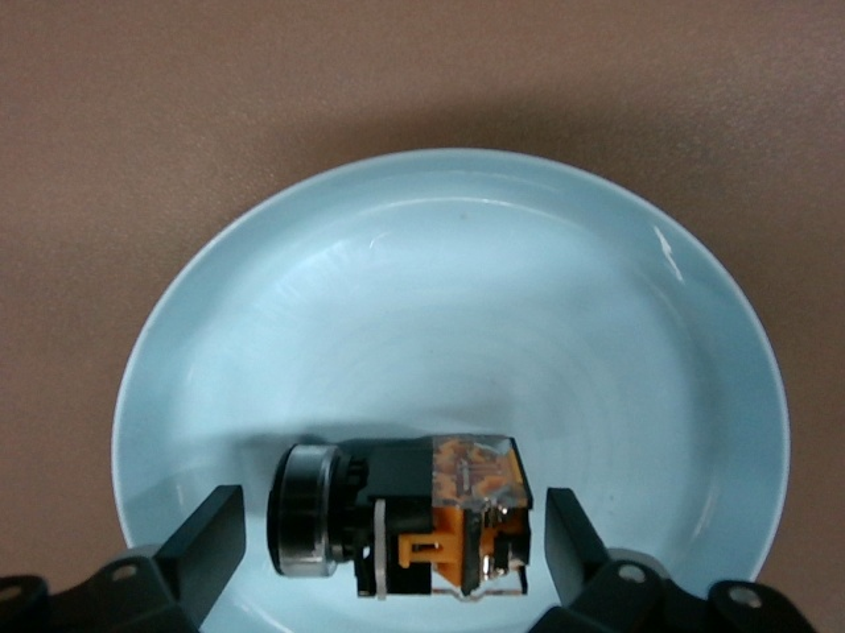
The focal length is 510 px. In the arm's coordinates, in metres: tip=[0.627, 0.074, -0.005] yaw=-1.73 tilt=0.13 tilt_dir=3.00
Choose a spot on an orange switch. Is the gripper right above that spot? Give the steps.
Orange switch: pixel (423, 521)
Where the gripper would land: (394, 515)
Gap right in the image ≈ 0.010 m
Gap up in the image ≈ 0.021 m
Image right, in the arm's axes = (cos(yaw), sin(yaw)) = (cos(-1.73), sin(-1.73)) = (-0.159, -0.987)
Image up, in the arm's axes = (-sin(yaw), cos(yaw)) = (0.987, -0.159)
Move = gap right · image right + gap up · image up = 0.010 · (-0.159, -0.987) + 0.021 · (0.987, -0.159) = (0.019, -0.013) m
New position = tip + move = (0.627, 0.074) + (0.019, -0.013) = (0.646, 0.061) m
Length of the move = √(0.019² + (-0.013)²) = 0.023 m
Lined up (within 0.02 m)? 0.023 ≥ 0.02, so no
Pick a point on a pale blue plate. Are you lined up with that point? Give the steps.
Pale blue plate: pixel (449, 264)
Where the gripper would land: (394, 515)
Gap right in the image ≈ 0.017 m
Gap up in the image ≈ 0.081 m
Image right, in the arm's axes = (cos(yaw), sin(yaw)) = (cos(-1.73), sin(-1.73)) = (-0.159, -0.987)
Image up, in the arm's axes = (-sin(yaw), cos(yaw)) = (0.987, -0.159)
Move = gap right · image right + gap up · image up = 0.017 · (-0.159, -0.987) + 0.081 · (0.987, -0.159) = (0.077, -0.030) m
New position = tip + move = (0.627, 0.074) + (0.077, -0.030) = (0.704, 0.044) m
Length of the move = √(0.077² + (-0.030)²) = 0.083 m
Lined up (within 0.02 m)? 0.083 ≥ 0.02, so no
